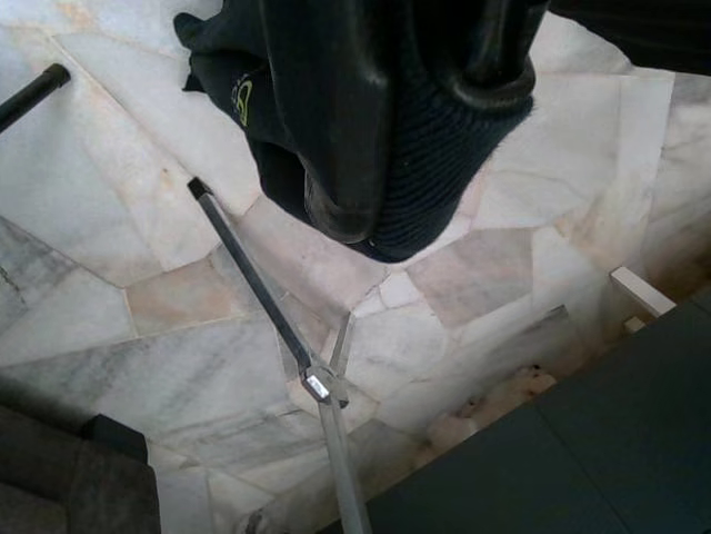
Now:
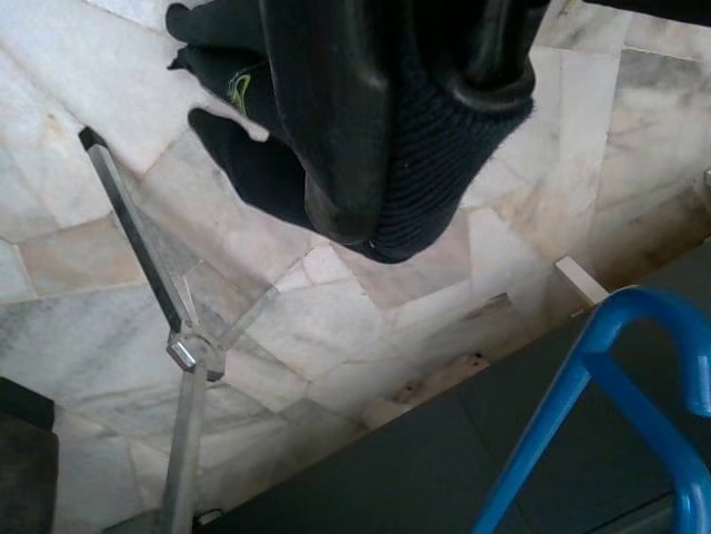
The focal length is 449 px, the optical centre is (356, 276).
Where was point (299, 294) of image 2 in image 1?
[374, 318]
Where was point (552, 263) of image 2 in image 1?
[608, 273]
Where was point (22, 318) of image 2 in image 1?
[123, 357]
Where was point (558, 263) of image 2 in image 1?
[613, 273]
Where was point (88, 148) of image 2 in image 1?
[199, 197]
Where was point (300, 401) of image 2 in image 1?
[369, 421]
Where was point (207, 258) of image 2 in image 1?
[292, 290]
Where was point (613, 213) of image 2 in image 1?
[666, 222]
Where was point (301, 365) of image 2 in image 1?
[372, 387]
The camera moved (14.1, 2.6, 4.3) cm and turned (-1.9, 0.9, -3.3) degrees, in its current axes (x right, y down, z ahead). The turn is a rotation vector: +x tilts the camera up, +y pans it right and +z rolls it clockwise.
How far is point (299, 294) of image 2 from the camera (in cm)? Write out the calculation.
In image 1: (374, 318)
Lens distortion: small
Corrected for the turn = (374, 318) rotated by (1.9, -0.9, 3.3) degrees = (365, 304)
Parallax in x = 365 − 299 = 66 px
Pixels from centre = 365 − 356 = 9 px
Depth = (focal length × move right − pixels from centre × move ahead) ÷ parallax = (449 × 14.1 − 9 × 4.3) ÷ 66 = (6330.9 − 38.7) ÷ 66 = 6292.2 ÷ 66 = 95.3 cm
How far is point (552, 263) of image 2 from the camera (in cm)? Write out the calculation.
In image 1: (608, 273)
Lens distortion: small
Corrected for the turn = (608, 273) rotated by (1.9, -0.9, 3.3) degrees = (599, 272)
Parallax in x = 599 − 552 = 47 px
Pixels from centre = 599 − 356 = 243 px
Depth = (focal length × move right − pixels from centre × move ahead) ÷ parallax = (449 × 14.1 − 243 × 4.3) ÷ 47 = (6330.9 − 1044.9) ÷ 47 = 5286 ÷ 47 = 112.5 cm
